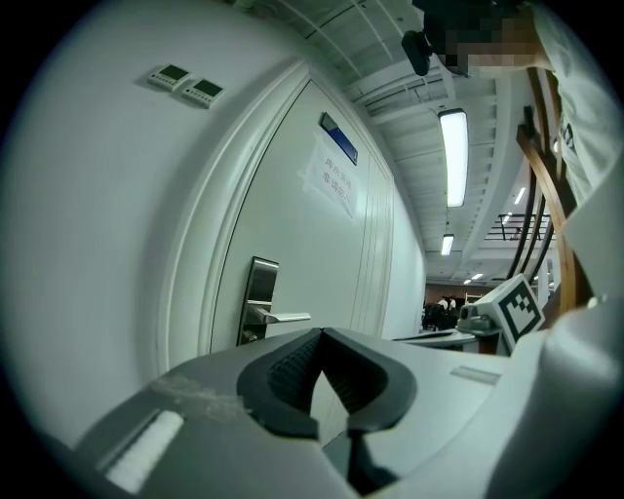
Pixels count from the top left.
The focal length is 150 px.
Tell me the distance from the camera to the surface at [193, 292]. 22.5 cm.
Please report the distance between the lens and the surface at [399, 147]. 117.6 cm.
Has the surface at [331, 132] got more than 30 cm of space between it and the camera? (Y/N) Y.
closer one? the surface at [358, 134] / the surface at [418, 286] The surface at [358, 134].
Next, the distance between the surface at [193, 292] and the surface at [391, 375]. 31.6 cm.
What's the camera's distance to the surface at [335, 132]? 56.8 cm.
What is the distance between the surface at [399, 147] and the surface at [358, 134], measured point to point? 79.5 cm.
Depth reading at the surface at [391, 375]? 4.2 cm.
